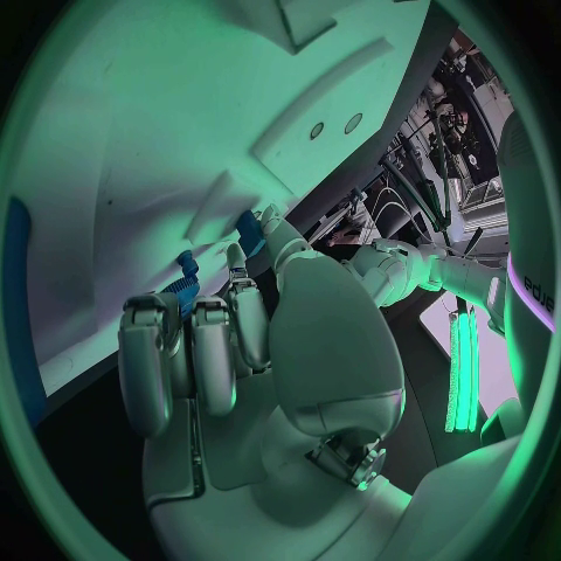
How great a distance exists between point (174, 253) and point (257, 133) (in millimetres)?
89

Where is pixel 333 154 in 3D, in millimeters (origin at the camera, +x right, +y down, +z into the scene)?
(62, -109, 143)

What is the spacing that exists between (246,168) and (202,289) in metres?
0.185

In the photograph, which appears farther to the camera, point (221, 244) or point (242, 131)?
point (221, 244)

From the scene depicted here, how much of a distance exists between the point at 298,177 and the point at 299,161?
0.024 meters

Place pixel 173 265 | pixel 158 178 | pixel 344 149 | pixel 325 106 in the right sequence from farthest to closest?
1. pixel 344 149
2. pixel 173 265
3. pixel 325 106
4. pixel 158 178

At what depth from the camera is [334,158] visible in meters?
0.154

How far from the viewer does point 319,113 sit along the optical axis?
2.94 inches

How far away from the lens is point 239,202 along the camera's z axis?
10.6 centimetres

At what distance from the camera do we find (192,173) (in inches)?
2.54

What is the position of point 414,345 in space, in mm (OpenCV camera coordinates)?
(1863, 703, 1566)

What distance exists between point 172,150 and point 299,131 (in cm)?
7.3

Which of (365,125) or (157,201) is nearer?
(157,201)

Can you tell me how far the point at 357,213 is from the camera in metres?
1.435

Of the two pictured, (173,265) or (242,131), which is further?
(173,265)

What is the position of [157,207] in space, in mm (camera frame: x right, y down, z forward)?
(-60, -29, 63)

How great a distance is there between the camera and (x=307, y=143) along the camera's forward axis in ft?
0.316

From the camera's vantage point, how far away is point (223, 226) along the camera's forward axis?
116 mm

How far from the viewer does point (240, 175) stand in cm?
9.1

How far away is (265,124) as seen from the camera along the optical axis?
0.232ft

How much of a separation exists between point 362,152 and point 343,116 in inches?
7.56

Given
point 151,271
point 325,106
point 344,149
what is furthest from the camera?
point 344,149

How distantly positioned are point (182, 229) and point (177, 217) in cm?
1.3
